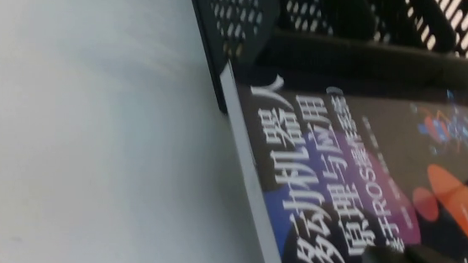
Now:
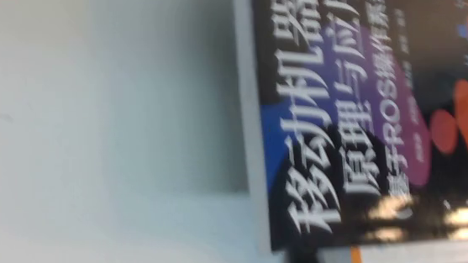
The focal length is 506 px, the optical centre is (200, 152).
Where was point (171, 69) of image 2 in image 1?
[164, 182]
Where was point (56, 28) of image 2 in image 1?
[60, 160]
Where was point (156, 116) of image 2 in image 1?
[155, 223]
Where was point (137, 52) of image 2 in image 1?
[132, 172]
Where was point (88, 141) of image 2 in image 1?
[94, 251]
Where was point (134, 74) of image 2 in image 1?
[131, 190]
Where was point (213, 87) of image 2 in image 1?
[204, 194]
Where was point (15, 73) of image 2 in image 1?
[26, 200]
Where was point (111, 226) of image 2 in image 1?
out of view
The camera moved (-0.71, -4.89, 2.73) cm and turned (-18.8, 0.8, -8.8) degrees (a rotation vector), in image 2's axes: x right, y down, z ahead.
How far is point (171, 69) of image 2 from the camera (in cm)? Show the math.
Match in image 1: (164, 182)
Lens distortion: small
With the camera's turn undone = (164, 182) rotated by (18.8, -0.8, 8.8) degrees = (164, 6)
Parallax in y = 6 - 69 = -63 px
Pixels from centre = 6 - 152 = -146 px
Depth = (focal length * move down - pixels from centre * move ahead) / parallax = (506 * (-4.89) - (-146) * 2.73) / (-63) = (-2474.34 - (-398.58)) / (-63) = -2075.76 / (-63) = 32.9 cm
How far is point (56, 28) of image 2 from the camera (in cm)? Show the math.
Match in image 1: (60, 160)
Lens distortion: small
With the camera's turn undone = (60, 160) rotated by (18.8, -0.8, 8.8) degrees = (58, -35)
Parallax in y = -35 - 28 = -63 px
Pixels from centre = -35 - 152 = -187 px
Depth = (focal length * move down - pixels from centre * move ahead) / parallax = (506 * (-4.89) - (-187) * 2.73) / (-63) = (-2474.34 - (-510.51)) / (-63) = -1963.83 / (-63) = 31.2 cm
